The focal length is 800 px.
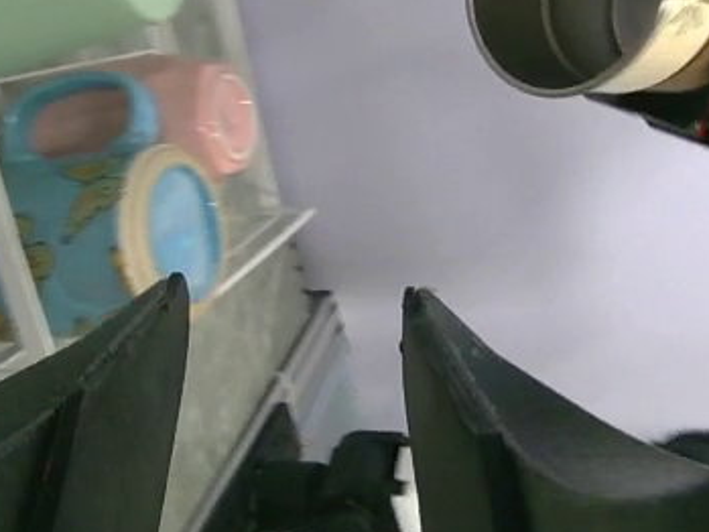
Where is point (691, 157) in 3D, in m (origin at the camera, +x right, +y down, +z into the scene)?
(0.332, -0.108, 0.787)

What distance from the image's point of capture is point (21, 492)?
71 millimetres

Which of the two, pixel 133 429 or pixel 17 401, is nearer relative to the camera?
pixel 17 401

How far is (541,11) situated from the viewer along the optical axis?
0.27 meters

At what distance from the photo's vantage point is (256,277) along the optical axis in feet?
2.58

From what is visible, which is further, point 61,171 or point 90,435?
point 61,171

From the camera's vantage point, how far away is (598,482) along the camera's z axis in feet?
0.21

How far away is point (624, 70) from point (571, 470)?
198mm

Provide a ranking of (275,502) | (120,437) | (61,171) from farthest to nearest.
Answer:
(275,502) > (61,171) > (120,437)

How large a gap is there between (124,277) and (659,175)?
0.63m

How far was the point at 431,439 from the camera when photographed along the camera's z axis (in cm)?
11.2

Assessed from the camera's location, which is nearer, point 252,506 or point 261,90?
point 252,506

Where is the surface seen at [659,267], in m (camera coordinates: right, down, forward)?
(0.321, 0.000, 0.850)

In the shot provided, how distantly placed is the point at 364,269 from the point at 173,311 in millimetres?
800

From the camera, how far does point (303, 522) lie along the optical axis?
685mm

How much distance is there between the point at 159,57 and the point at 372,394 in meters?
0.68

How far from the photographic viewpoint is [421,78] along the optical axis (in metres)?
0.81

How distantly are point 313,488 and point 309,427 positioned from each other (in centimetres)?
18.0

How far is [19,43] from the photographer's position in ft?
1.05

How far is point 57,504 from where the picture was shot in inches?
3.20

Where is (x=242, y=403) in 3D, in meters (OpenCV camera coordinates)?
(-0.103, 0.125, 0.741)

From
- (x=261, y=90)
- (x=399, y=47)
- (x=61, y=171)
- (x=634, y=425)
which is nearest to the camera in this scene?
(x=61, y=171)
